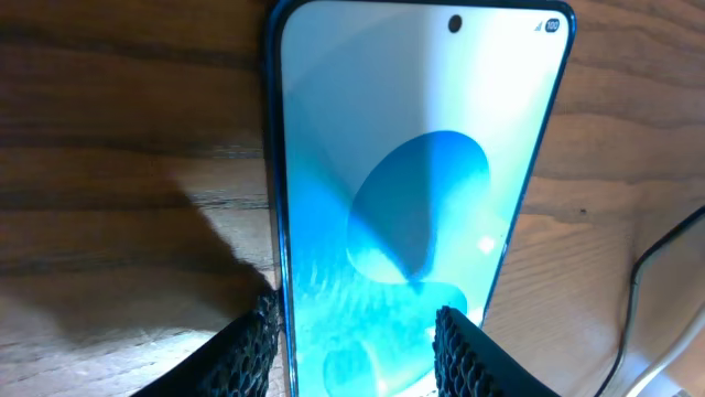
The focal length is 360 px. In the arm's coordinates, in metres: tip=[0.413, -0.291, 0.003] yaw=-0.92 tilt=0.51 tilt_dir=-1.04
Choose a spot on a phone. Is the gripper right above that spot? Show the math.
Phone: pixel (412, 83)
Spot straight below the gripper: (346, 317)
Offset right in the image ~ 0.017 m
Offset up in the image ~ 0.060 m
Image right, in the arm's axes = (cos(yaw), sin(yaw)) = (cos(-0.92), sin(-0.92)) = (0.606, -0.796)
Image up, in the arm's axes = (-sin(yaw), cos(yaw)) = (0.796, 0.606)
Move = offset right * image right + offset up * image up = 0.017 * (0.606, -0.796) + 0.060 * (0.796, 0.606) = (0.058, 0.023) m
Goal = tip + move = (0.413, -0.291) + (0.058, 0.023) = (0.471, -0.268) m
Distance to move = sqrt(0.058**2 + 0.023**2) = 0.062 m
Lined up (within 0.02 m)? 0.062 >= 0.02, so no
